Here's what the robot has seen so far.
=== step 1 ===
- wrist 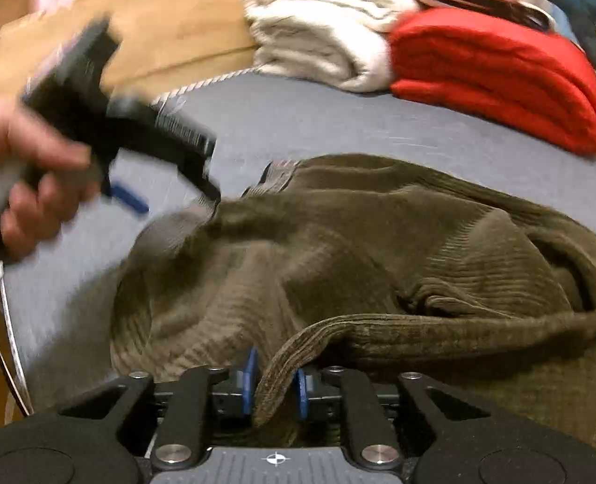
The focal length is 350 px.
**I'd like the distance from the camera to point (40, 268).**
I'd say 39.9 cm.

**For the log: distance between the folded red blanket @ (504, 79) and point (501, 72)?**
The distance is about 2.0 cm.

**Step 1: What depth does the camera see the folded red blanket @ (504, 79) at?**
Its depth is about 64.6 cm.

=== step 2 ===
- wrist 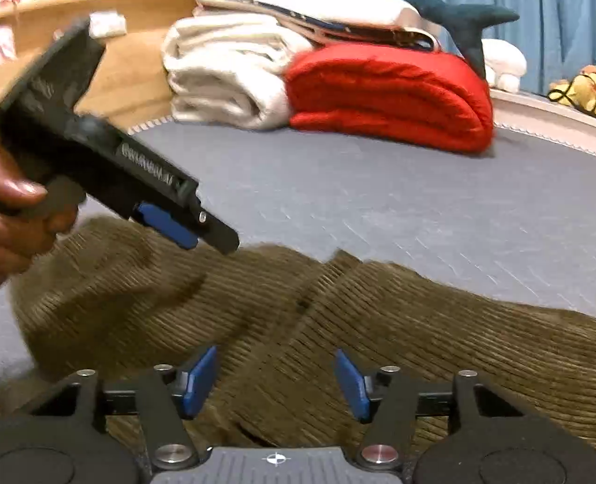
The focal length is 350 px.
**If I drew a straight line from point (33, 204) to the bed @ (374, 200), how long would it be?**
My estimate is 46.7 cm.

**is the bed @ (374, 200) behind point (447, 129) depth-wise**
No

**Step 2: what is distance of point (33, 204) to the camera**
That's 16.0 cm.

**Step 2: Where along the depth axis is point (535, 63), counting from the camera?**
Roughly 140.2 cm.

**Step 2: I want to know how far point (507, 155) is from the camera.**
Estimated at 82.0 cm.

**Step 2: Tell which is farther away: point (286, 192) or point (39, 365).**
I'd go with point (286, 192).

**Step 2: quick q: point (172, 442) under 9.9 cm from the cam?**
Yes

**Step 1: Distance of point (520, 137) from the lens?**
That's 66.8 cm.

